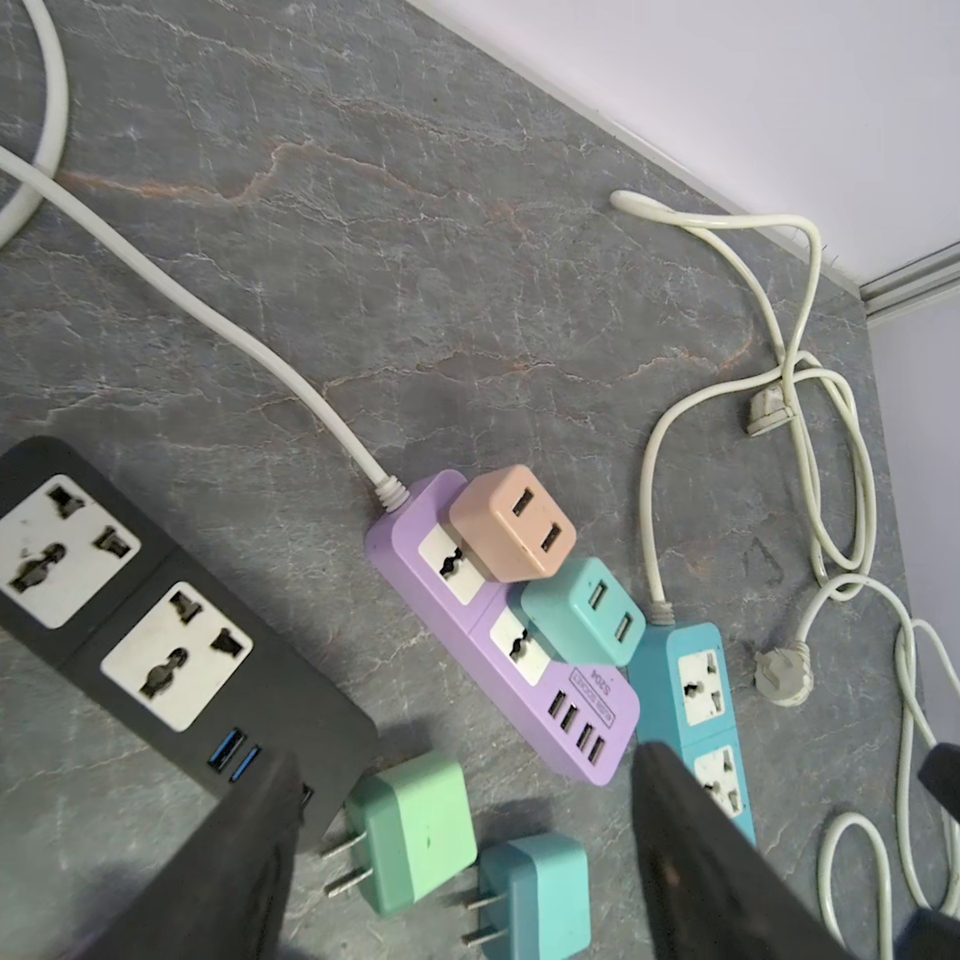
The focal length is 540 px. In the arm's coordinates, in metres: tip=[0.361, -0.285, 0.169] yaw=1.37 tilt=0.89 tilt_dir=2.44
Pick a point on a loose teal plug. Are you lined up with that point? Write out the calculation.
Loose teal plug: at (534, 896)
Where the gripper would land if it went straight down: (277, 710)
Gap right in the image ≈ 0.116 m
Gap up in the image ≈ -0.077 m
Image right, in the arm's axes = (cos(yaw), sin(yaw)) = (cos(1.37), sin(1.37)) = (0.199, 0.980)
Image up, in the arm's axes = (-sin(yaw), cos(yaw)) = (-0.980, 0.199)
Move = gap right × image right + gap up × image up = 0.116 × (0.199, 0.980) + (-0.077) × (-0.980, 0.199) = (0.099, 0.098) m
Target = tip + move = (0.361, -0.285) + (0.099, 0.098) = (0.460, -0.187) m
Distance to move = √(0.099² + 0.098²) = 0.139 m
Lined up (within 0.02 m)? 0.139 ≥ 0.02, so no
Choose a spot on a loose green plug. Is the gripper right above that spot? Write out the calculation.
Loose green plug: at (410, 832)
Where the gripper would land if it went straight down: (277, 710)
Gap right in the image ≈ 0.056 m
Gap up in the image ≈ -0.046 m
Image right, in the arm's axes = (cos(yaw), sin(yaw)) = (cos(1.37), sin(1.37)) = (0.199, 0.980)
Image up, in the arm's axes = (-sin(yaw), cos(yaw)) = (-0.980, 0.199)
Move = gap right × image right + gap up × image up = 0.056 × (0.199, 0.980) + (-0.046) × (-0.980, 0.199) = (0.056, 0.046) m
Target = tip + move = (0.361, -0.285) + (0.056, 0.046) = (0.417, -0.239) m
Distance to move = √(0.056² + 0.046²) = 0.072 m
Lined up (within 0.02 m)? 0.072 ≥ 0.02, so no
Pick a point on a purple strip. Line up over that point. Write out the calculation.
Purple strip: at (526, 724)
Where the gripper would land if it went straight down: (277, 710)
Gap right in the image ≈ 0.121 m
Gap up in the image ≈ -0.014 m
Image right, in the arm's axes = (cos(yaw), sin(yaw)) = (cos(1.37), sin(1.37)) = (0.199, 0.980)
Image up, in the arm's axes = (-sin(yaw), cos(yaw)) = (-0.980, 0.199)
Move = gap right × image right + gap up × image up = 0.121 × (0.199, 0.980) + (-0.014) × (-0.980, 0.199) = (0.038, 0.116) m
Target = tip + move = (0.361, -0.285) + (0.038, 0.116) = (0.399, -0.169) m
Distance to move = √(0.038² + 0.116²) = 0.122 m
Lined up already (within 0.02 m)? 0.122 ≥ 0.02, so no
